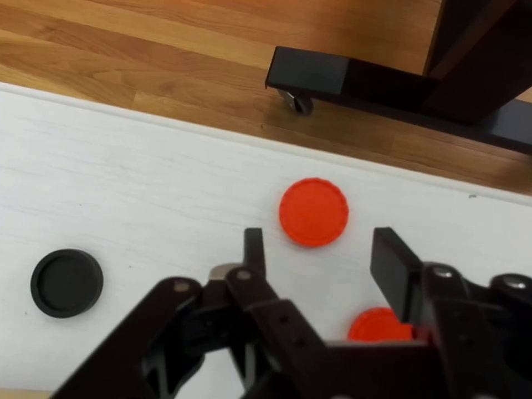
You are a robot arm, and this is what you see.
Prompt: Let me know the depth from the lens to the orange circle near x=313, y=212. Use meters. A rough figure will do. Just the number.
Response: 0.19

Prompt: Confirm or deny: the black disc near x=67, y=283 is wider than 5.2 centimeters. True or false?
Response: false

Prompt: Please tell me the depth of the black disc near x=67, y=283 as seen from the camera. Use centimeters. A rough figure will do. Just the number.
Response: 19

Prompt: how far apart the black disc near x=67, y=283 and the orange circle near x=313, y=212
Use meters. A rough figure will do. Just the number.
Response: 0.12

